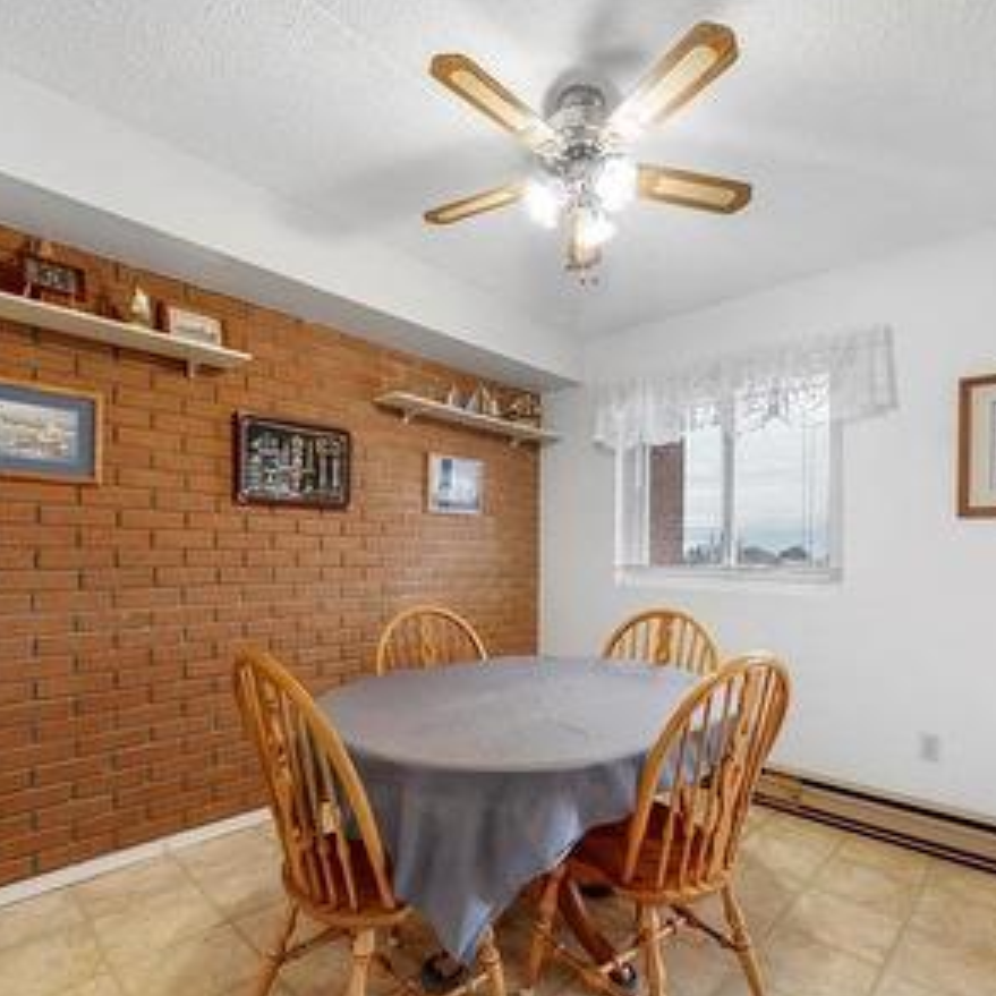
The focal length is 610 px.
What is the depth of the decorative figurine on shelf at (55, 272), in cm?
190.4
